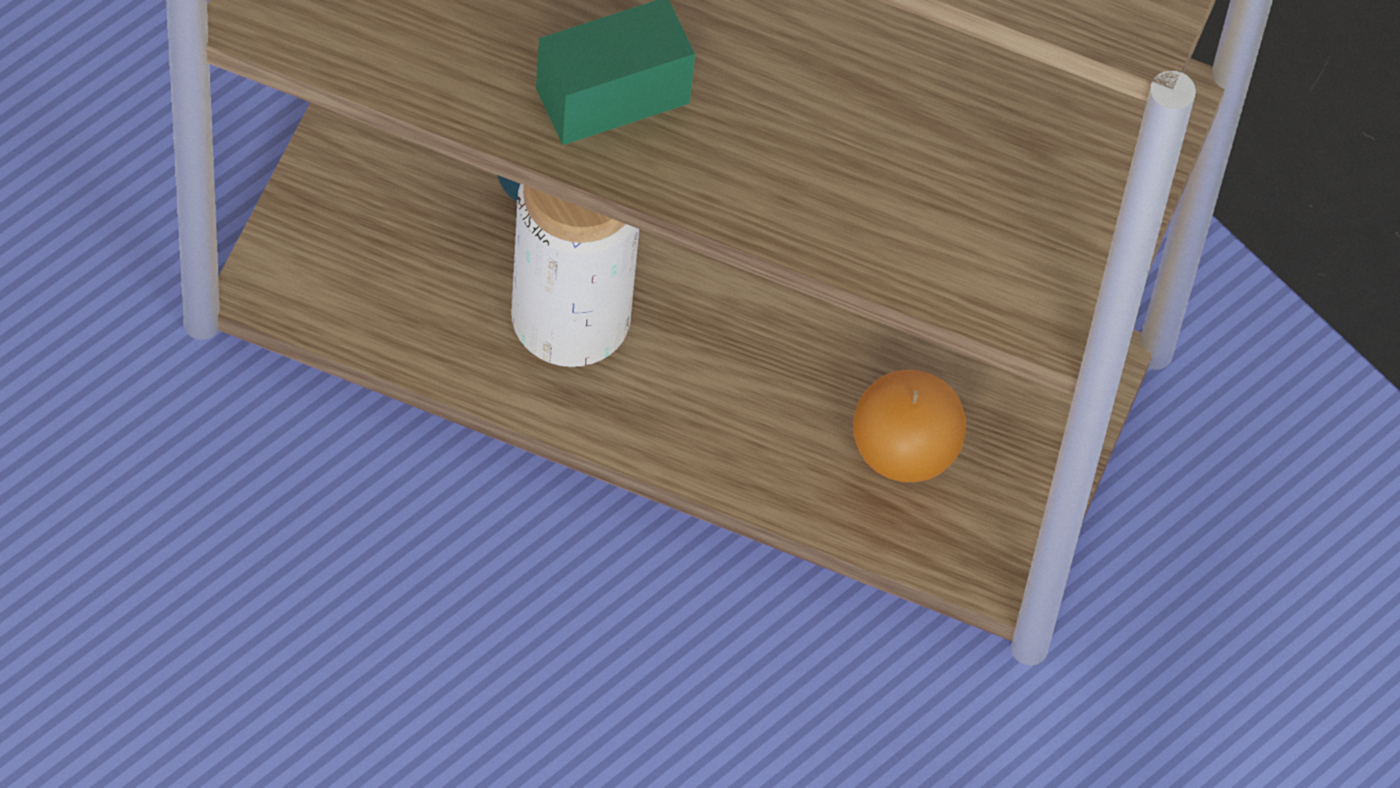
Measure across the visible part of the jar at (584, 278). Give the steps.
Real size ≈ 6.4 cm
Edges: (514, 272), (633, 283)
Size in the image = √((633 − 514)² + (283 − 272)²) = 120 px
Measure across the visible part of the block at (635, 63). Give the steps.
Real size ≈ 8.1 cm
Edges: (539, 95), (690, 45)
Size in the image = √((690 − 539)² + (95 − 45)²) = 159 px
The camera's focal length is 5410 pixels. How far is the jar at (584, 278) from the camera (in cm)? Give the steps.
Distance = focal length × real size ÷ size in the image = 5410 × 6.4 ÷ 120 = 288.5 cm
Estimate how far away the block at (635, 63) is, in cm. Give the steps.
Distance = focal length × real size ÷ size in the image = 5410 × 8.1 ÷ 159 = 275.6 cm
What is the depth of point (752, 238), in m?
2.674
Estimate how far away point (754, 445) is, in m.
2.934
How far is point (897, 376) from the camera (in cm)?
290.1
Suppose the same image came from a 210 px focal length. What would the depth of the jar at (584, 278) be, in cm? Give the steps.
Distance = focal length × real size ÷ size in the image = 210 × 6.4 ÷ 120 = 11.2 cm
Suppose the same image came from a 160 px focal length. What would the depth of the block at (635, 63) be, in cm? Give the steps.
Distance = focal length × real size ÷ size in the image = 160 × 8.1 ÷ 159 = 8.2 cm
